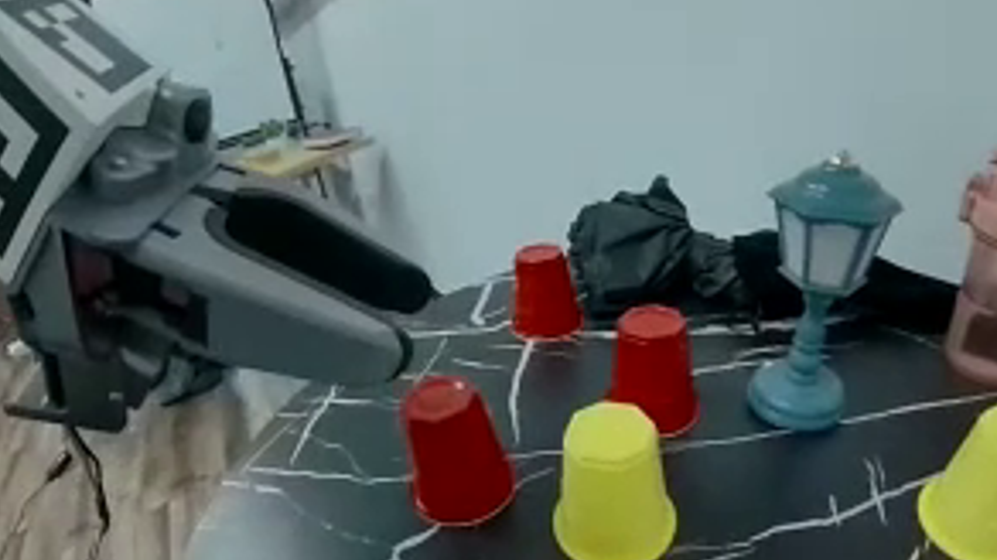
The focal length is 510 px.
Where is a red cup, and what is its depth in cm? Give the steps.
Position in the image: (462, 469)
Opposite edges: (447, 378), (469, 523)
Size in the image = √((469 - 447)² + (523 - 378)²) = 147 px
Real size ≈ 9.5 cm
Depth = focal length × real size / size in the image = 510 × 9.5 / 147 = 33.0 cm
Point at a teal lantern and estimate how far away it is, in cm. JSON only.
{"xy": [831, 206], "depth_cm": 27.1}
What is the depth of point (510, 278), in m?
0.623
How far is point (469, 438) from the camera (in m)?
0.303
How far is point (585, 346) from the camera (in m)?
0.482
